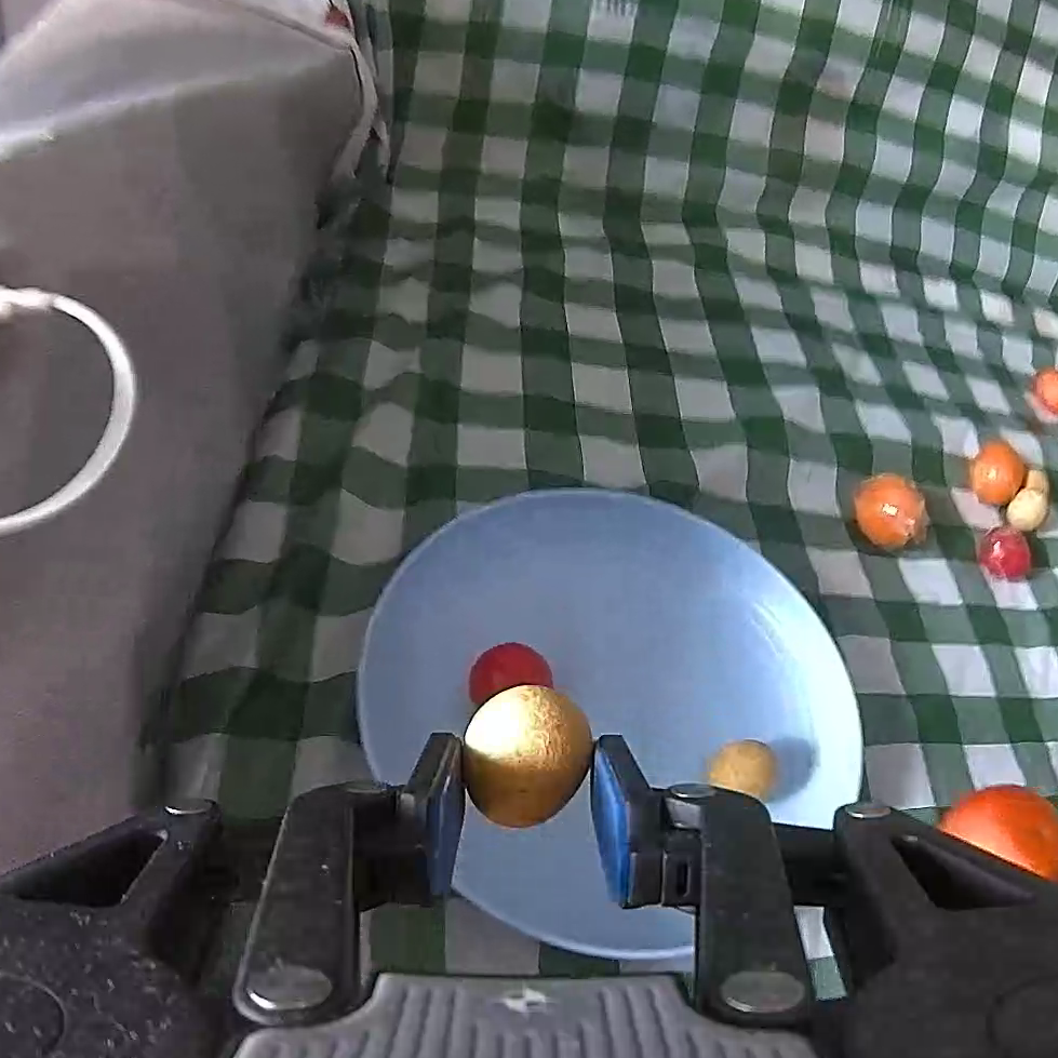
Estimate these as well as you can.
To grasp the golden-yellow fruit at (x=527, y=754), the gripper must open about 0.021 metres.
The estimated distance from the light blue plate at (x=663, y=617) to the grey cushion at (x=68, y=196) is 0.285 metres.
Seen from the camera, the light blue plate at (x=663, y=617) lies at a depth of 0.343 metres.
